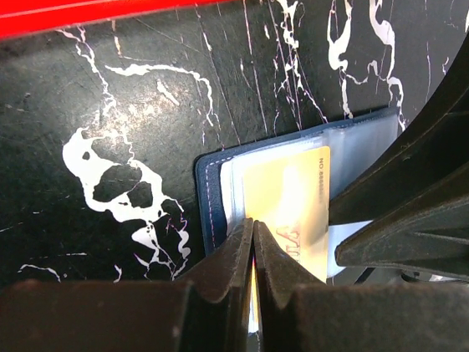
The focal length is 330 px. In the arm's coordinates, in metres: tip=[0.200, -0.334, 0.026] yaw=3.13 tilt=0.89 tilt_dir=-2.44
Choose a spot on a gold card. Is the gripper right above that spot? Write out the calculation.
Gold card: at (288, 188)
Going straight down, the gripper lands at: (252, 227)
Error right in the picture ≈ 0.024 m
Error up in the picture ≈ 0.013 m
Picture right, in the arm's axes = (cos(yaw), sin(yaw)) = (cos(3.13), sin(3.13)) = (-1.000, 0.012)
Picture up, in the arm's axes = (-sin(yaw), cos(yaw)) = (-0.012, -1.000)
Move = error right × picture right + error up × picture up = 0.024 × (-1.000, 0.012) + 0.013 × (-0.012, -1.000) = (-0.024, -0.013) m
New position = tip + move = (0.200, -0.334) + (-0.024, -0.013) = (0.176, -0.347) m
Distance to move = √((-0.024)² + (-0.013)²) = 0.027 m
Lined up (within 0.02 m)? 0.027 ≥ 0.02, so no
